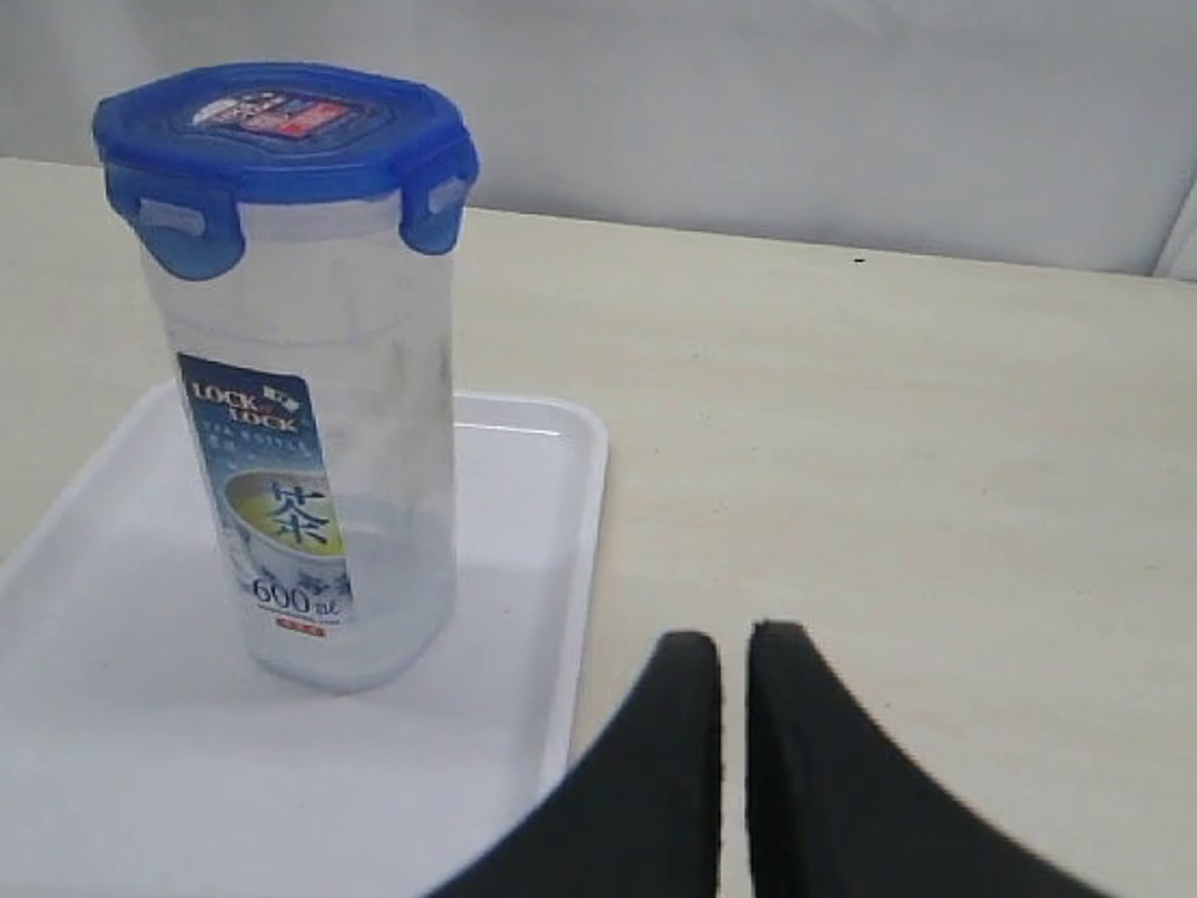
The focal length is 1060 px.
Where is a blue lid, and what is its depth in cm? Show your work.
Location: (195, 143)
Endpoints: (106, 184), (471, 143)
Span in pixels = sqrt((471 - 106)^2 + (184 - 143)^2) = 367 px
True span: about 7.8 cm
Distance from the camera = focal length * true span / span in pixels = 1060 * 7.8 / 367 = 22.5 cm
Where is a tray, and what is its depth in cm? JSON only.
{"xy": [195, 801], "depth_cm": 30.8}
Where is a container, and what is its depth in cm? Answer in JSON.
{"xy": [291, 195], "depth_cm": 22.3}
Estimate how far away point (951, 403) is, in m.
0.538
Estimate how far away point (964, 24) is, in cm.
59.5
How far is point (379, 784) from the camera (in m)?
0.320
